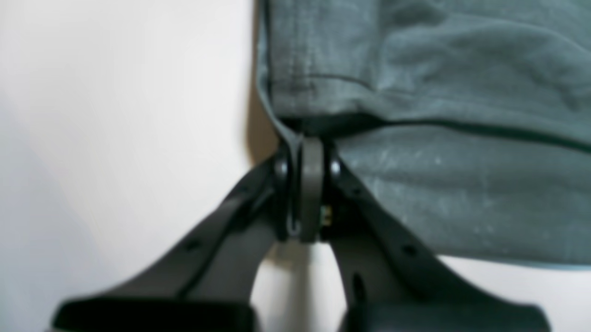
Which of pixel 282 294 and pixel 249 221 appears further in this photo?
pixel 282 294

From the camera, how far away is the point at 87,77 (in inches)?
5.03

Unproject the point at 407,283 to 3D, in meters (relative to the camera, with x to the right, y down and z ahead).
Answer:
(0.023, 0.025, 0.055)

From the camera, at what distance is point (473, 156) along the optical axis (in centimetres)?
14.1

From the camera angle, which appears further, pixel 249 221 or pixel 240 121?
pixel 240 121

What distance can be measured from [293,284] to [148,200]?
0.087 metres

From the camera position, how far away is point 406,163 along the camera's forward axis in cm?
13.6

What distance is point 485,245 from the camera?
0.139 metres

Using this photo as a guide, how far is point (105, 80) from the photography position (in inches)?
5.05

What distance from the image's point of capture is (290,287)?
0.438ft

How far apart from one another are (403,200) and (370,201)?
0.211ft

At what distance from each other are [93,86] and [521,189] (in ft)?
0.784

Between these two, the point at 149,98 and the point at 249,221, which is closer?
the point at 249,221

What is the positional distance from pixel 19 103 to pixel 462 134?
23.6 centimetres

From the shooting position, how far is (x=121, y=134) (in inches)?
5.03

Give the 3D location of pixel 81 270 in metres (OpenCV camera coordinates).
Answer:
(-0.109, 0.051, 0.123)

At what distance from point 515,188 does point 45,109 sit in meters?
0.257

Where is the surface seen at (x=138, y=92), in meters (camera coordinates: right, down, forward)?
(-0.084, -0.039, 0.129)

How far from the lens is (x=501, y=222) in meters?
0.140

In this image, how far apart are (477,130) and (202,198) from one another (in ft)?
0.516

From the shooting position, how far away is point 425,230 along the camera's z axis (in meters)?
0.137
